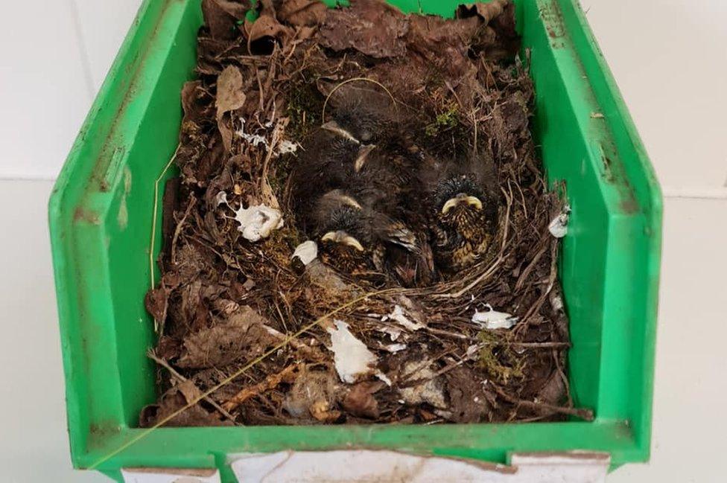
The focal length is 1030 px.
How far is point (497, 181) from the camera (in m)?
0.376
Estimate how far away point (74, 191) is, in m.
0.308
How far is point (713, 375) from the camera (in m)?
0.430
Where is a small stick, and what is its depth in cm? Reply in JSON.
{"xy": [548, 407], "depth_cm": 30.7}
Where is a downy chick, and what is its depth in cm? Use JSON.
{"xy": [461, 210], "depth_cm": 37.2}
